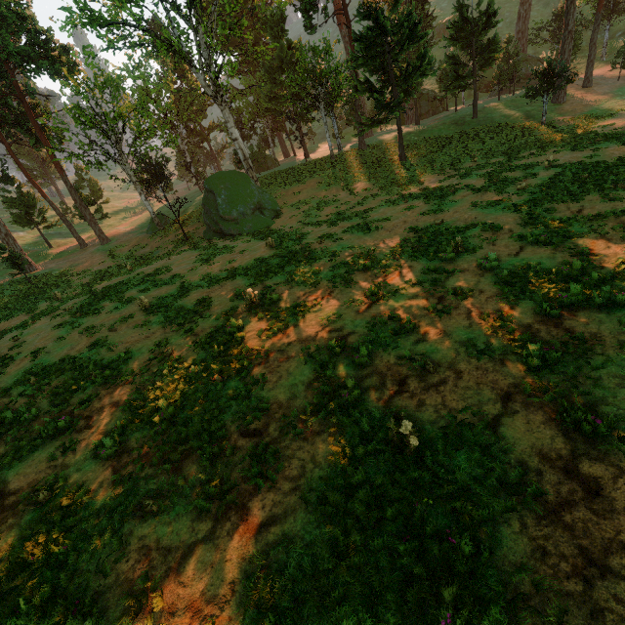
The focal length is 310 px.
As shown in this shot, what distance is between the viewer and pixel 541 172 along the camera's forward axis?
1930 cm

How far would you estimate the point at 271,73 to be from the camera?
38062 mm

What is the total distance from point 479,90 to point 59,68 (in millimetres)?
51684

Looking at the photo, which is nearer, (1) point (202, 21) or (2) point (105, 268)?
(1) point (202, 21)

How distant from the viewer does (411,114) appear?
45.7 metres

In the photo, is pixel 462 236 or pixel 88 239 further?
pixel 88 239

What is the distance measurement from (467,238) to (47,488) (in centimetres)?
1688

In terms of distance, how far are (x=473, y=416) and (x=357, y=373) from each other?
113 inches

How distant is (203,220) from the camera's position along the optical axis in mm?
29562

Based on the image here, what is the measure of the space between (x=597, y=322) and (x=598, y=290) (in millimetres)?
1618

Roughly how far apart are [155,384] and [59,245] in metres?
41.9

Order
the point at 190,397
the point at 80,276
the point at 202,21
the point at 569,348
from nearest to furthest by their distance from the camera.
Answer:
the point at 569,348
the point at 190,397
the point at 202,21
the point at 80,276

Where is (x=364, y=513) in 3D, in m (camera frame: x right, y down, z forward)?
(0.87, 3.33, 5.19)

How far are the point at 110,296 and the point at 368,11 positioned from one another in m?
28.5

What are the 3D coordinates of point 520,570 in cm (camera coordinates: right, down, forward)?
(269, 333, 403)

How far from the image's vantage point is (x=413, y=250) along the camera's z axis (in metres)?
15.1

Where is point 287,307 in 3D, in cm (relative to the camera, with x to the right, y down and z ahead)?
(-99, -21, 1238)

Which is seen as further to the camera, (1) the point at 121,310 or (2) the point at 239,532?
(1) the point at 121,310

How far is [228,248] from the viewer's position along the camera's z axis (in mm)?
22391

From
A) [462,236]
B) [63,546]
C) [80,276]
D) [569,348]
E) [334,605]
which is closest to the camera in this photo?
[334,605]

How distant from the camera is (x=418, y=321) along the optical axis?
956 cm

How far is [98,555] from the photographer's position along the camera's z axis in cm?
573

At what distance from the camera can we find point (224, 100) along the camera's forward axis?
28.4 meters
